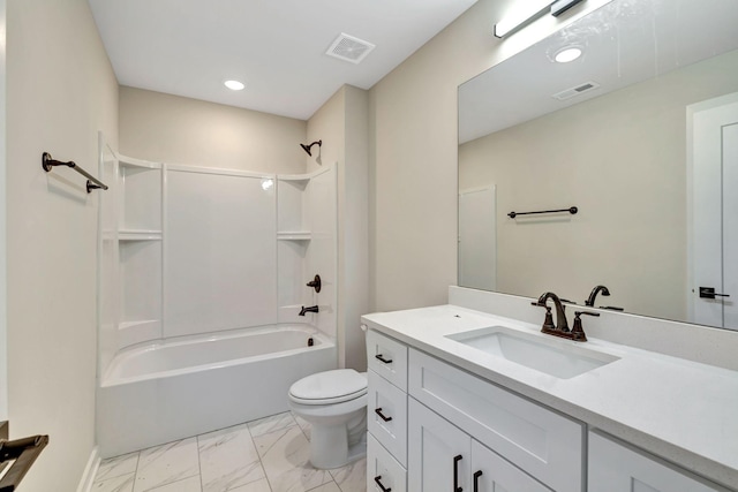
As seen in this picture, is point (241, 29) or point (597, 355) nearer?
point (597, 355)

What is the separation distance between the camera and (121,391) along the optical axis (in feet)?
6.44

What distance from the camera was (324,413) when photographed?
1.74 metres

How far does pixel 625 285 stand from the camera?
1.10 m

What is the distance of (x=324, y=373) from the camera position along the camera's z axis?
209 centimetres

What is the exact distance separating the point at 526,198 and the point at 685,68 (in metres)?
0.63

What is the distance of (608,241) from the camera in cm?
114

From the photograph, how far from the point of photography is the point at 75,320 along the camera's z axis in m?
1.51

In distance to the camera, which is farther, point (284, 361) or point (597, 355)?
point (284, 361)

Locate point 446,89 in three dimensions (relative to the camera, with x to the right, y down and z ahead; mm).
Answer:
(447, -901, 1822)

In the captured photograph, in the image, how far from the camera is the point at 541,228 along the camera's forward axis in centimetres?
138

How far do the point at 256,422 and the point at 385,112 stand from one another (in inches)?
96.5

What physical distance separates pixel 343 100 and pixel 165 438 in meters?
2.68

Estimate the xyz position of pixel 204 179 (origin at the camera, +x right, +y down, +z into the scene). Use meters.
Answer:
(-1.46, -0.59, 2.82)

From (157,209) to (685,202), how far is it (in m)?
3.23

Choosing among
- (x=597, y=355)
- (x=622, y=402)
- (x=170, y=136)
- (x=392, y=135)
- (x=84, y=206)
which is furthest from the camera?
(x=170, y=136)

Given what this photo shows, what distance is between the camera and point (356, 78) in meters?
2.41

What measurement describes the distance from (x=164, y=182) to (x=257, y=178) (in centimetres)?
76

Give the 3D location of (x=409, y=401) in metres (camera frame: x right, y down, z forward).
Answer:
(0.15, 0.57, 1.16)

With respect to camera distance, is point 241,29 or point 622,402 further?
point 241,29

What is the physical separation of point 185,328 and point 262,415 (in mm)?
1043

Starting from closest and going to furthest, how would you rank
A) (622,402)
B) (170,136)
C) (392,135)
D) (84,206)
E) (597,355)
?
(622,402) < (597,355) < (84,206) < (392,135) < (170,136)

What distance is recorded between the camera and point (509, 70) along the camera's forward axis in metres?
1.51
